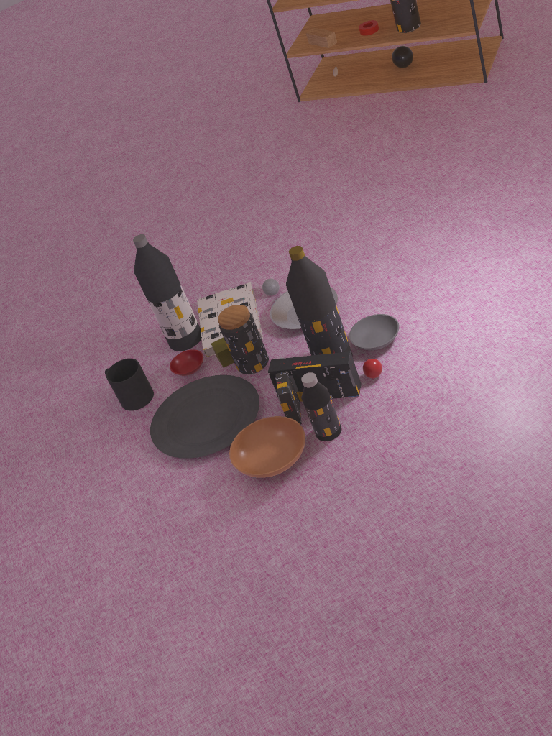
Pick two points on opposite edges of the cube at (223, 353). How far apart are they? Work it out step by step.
Physical span ≈ 6.2 cm
Opposite edges: (217, 341), (229, 365)
Span in the image = √((229 − 217)² + (365 − 341)²) = 27 px
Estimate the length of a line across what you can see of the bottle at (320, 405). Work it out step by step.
Physical span ≈ 5.7 cm
Opposite edges: (306, 411), (332, 401)
Span in the image = √((332 − 306)² + (411 − 401)²) = 28 px
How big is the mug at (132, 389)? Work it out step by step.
Physical span ≈ 12.2 cm
Opposite edges: (117, 361), (142, 407)
Span in the image = √((142 − 117)² + (407 − 361)²) = 52 px
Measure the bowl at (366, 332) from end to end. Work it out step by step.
Physical span ≈ 10.8 cm
Opposite edges: (350, 332), (397, 332)
Span in the image = 397 − 350 = 47 px
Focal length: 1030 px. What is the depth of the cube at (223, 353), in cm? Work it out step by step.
Depth = focal length × physical span / span in the image = 1030 × 6.2 / 27 = 236.5 cm
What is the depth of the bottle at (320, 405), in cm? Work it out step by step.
Depth = focal length × physical span / span in the image = 1030 × 5.7 / 28 = 209.7 cm
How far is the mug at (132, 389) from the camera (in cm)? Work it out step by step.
Depth = focal length × physical span / span in the image = 1030 × 12.2 / 52 = 241.7 cm
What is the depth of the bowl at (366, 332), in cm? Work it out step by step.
Depth = focal length × physical span / span in the image = 1030 × 10.8 / 47 = 236.7 cm
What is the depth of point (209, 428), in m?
2.28
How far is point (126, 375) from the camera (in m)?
2.44
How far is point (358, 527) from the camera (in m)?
1.96
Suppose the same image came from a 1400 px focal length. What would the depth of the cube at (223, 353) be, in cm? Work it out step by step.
Depth = focal length × physical span / span in the image = 1400 × 6.2 / 27 = 321.5 cm
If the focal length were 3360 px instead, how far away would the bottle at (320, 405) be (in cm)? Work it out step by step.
Depth = focal length × physical span / span in the image = 3360 × 5.7 / 28 = 684.0 cm
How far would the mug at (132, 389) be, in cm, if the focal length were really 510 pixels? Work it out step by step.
Depth = focal length × physical span / span in the image = 510 × 12.2 / 52 = 119.7 cm
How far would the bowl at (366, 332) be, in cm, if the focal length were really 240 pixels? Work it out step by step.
Depth = focal length × physical span / span in the image = 240 × 10.8 / 47 = 55.1 cm
